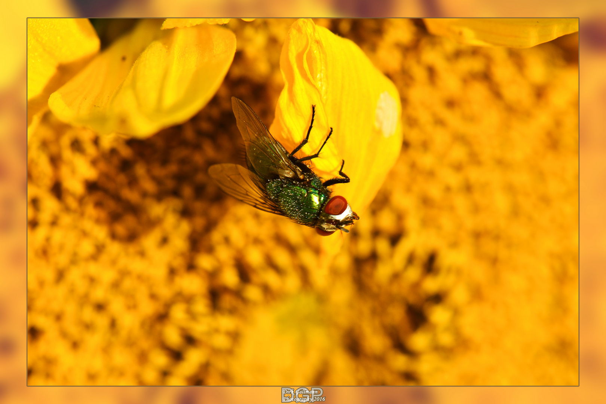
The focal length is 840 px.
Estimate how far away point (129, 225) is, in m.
0.05
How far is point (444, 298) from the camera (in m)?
0.06
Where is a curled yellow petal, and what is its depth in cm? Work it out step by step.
Location: (337, 109)
Endpoints: (297, 20), (376, 193)
Span in the image = √((376 − 297)² + (193 − 20)²) = 190 px
True span ≈ 1.1 cm
Depth = focal length × true span / span in the image = 840 × 1.1 / 190 = 4.9 cm
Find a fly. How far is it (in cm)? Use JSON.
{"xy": [282, 178], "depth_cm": 4.9}
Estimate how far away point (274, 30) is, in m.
0.05
